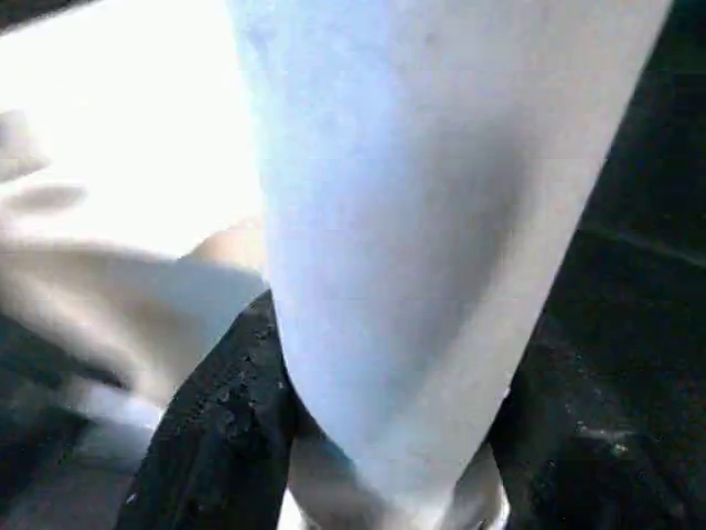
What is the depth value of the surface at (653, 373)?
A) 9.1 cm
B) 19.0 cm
B)
